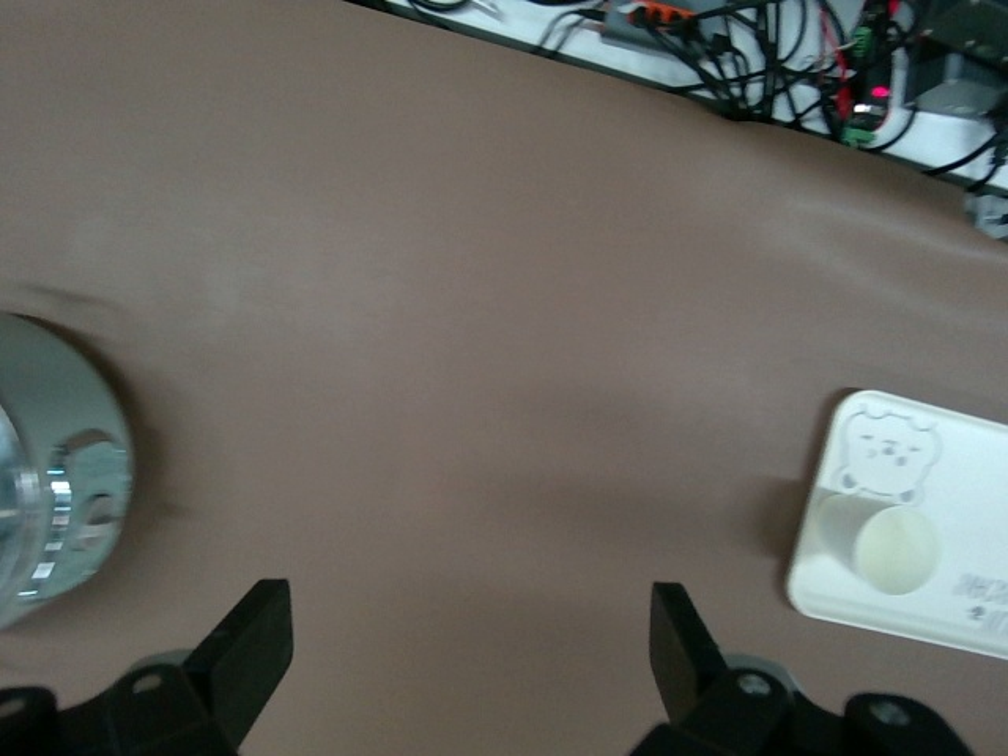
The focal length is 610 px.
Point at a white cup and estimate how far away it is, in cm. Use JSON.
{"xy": [884, 542], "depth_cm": 49.1}
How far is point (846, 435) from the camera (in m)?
0.571
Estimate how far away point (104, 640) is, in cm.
52.3
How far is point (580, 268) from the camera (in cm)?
54.2
